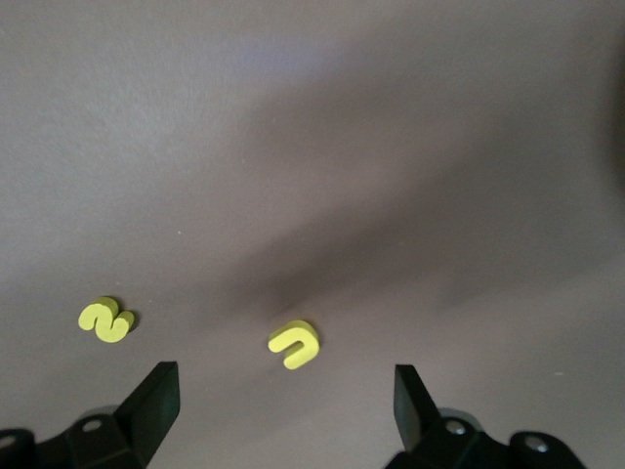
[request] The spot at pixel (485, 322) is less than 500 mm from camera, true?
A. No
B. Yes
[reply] B
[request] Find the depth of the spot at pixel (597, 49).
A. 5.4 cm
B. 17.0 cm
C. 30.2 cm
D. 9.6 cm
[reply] B
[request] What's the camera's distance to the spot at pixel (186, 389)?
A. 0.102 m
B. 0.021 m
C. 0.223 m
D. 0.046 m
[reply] C
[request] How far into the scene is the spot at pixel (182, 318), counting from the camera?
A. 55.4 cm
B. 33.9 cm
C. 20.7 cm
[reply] C
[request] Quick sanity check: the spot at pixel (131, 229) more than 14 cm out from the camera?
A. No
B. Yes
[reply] B
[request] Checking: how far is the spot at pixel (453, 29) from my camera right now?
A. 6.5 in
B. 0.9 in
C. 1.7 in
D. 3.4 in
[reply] A
